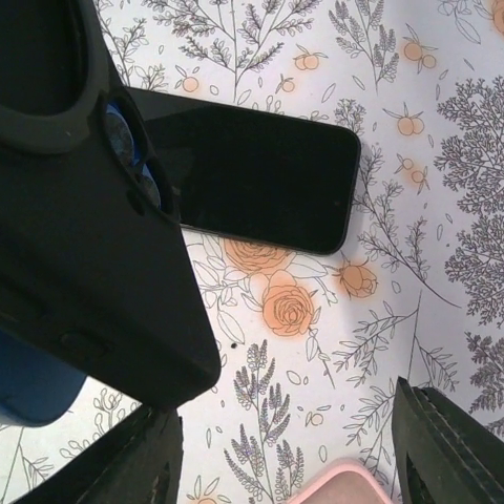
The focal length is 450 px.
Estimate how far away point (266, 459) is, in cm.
22.0
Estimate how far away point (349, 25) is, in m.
0.263
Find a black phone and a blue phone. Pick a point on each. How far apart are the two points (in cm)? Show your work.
Black phone: pixel (260, 167), depth ~ 23.8 cm
Blue phone: pixel (7, 378), depth ~ 7.1 cm
Gap in the image plane ~ 7.3 cm
Depth gap = 23.8 - 7.1 = 16.7 cm
Distance = sqrt(gap in the image plane**2 + depth gap**2) = sqrt(7.3**2 + 16.7**2) = 18.2 cm
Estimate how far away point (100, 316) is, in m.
0.063
